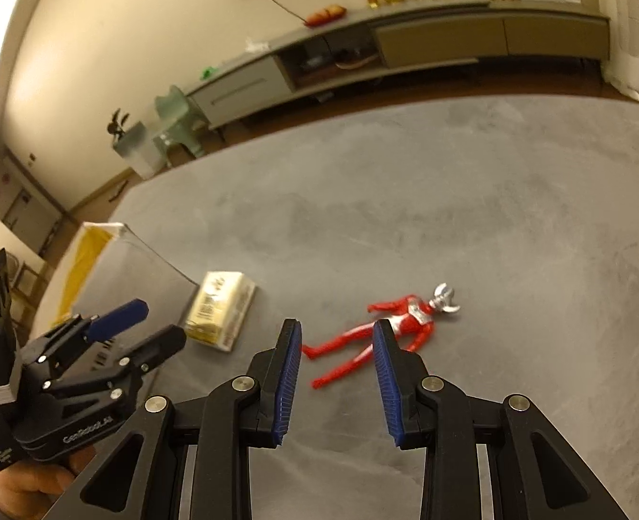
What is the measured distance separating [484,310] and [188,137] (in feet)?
6.604

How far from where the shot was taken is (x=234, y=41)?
1381 millimetres

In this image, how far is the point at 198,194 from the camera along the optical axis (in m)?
0.479

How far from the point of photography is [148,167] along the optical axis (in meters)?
2.069

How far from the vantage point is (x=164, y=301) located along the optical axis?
293mm

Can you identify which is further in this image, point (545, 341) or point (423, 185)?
point (423, 185)

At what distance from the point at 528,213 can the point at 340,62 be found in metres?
1.392

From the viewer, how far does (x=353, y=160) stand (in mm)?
344

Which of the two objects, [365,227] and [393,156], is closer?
[365,227]

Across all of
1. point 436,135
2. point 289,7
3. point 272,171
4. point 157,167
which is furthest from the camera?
point 157,167

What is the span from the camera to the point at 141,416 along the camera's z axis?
0.204 feet

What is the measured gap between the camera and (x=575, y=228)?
0.588 feet

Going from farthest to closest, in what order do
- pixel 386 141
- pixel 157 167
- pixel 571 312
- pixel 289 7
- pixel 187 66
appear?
pixel 157 167, pixel 187 66, pixel 289 7, pixel 386 141, pixel 571 312

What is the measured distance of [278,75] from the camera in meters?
1.259

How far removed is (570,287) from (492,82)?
4.425 ft

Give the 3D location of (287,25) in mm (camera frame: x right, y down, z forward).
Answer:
(-197, -1322, 1264)

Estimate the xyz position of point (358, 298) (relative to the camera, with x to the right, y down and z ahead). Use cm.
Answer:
(3.2, 3.2, 23.9)

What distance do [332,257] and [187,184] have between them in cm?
40.0

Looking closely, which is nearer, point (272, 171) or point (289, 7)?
point (272, 171)

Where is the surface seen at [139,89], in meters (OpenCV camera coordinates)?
(-1.472, -1.345, 1.740)

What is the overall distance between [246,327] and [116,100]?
275.4cm

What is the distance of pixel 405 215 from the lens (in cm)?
26.5

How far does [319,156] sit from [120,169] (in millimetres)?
3325
